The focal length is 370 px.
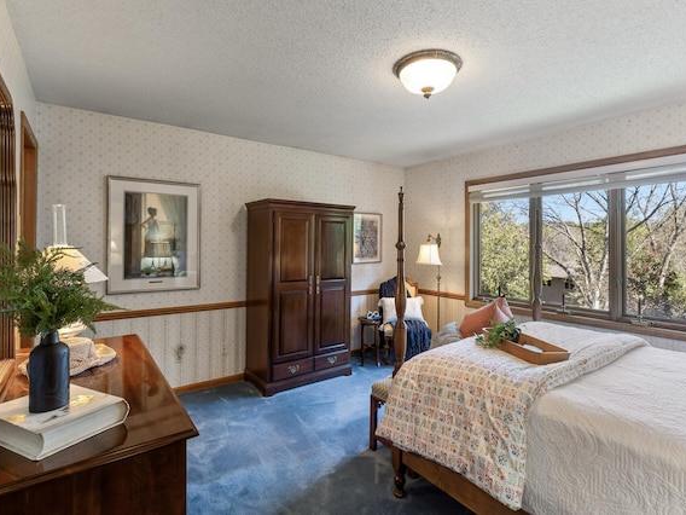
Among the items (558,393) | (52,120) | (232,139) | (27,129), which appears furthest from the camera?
(232,139)

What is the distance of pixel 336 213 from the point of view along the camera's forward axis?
409 centimetres

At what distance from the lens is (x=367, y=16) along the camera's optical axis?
188 centimetres

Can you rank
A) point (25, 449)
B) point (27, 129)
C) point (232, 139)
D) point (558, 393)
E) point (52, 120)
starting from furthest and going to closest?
point (232, 139), point (52, 120), point (27, 129), point (558, 393), point (25, 449)

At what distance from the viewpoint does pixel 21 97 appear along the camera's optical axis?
2.32m

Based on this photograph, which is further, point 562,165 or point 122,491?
point 562,165

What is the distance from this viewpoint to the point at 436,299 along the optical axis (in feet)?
15.7

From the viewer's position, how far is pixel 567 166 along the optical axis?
138 inches

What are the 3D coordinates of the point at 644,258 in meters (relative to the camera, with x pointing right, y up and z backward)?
(2.57, 0.00, -3.12)

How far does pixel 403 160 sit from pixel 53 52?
3.60 meters

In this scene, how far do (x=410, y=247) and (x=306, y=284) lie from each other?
77.5 inches

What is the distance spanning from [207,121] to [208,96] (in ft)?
2.04

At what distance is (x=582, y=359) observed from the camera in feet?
6.47

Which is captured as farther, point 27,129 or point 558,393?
point 27,129

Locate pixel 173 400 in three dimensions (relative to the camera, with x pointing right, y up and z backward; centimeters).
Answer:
(-61, -52, -138)

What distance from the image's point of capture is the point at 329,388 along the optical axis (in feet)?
12.5

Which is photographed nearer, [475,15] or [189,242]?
[475,15]

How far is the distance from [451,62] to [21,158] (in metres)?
2.69

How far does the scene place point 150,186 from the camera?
3.51 meters

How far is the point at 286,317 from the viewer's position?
376 cm

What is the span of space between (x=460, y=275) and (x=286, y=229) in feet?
7.22

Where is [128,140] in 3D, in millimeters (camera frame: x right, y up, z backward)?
(-1918, 1045, -3418)

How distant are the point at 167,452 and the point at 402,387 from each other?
1350 millimetres
